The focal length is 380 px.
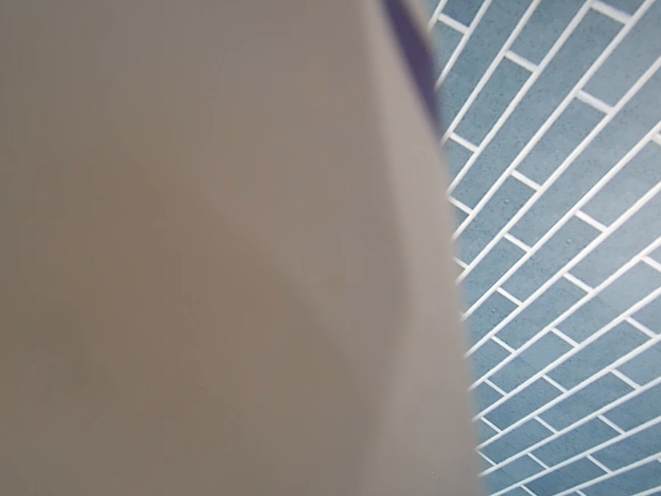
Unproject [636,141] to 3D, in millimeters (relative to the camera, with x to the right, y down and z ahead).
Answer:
(332, -109, 505)

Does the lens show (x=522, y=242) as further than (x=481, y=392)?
No

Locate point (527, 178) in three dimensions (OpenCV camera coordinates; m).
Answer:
(0.244, -0.081, 0.553)

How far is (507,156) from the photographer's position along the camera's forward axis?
550 millimetres

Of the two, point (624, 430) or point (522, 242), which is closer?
point (522, 242)

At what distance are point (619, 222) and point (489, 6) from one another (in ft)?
0.94

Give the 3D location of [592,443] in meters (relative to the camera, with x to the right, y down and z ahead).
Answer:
(0.399, 0.287, 0.675)

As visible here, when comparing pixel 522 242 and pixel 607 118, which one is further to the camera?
pixel 522 242

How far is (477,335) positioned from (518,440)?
0.700ft

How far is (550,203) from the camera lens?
1.822 ft

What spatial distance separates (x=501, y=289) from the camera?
2.039ft

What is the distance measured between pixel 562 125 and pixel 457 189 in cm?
12.9

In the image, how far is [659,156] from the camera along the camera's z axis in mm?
504

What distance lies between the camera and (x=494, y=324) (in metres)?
0.65

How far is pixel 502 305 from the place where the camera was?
2.073 ft

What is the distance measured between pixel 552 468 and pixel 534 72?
1.982 feet

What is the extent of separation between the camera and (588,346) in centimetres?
61.4

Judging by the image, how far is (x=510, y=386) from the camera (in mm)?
686

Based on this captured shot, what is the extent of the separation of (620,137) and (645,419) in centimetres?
38.5

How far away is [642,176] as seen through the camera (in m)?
0.52

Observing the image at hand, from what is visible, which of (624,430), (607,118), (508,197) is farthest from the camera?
(624,430)

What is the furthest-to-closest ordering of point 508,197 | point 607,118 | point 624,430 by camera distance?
point 624,430, point 508,197, point 607,118

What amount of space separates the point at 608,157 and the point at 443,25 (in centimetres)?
24.0
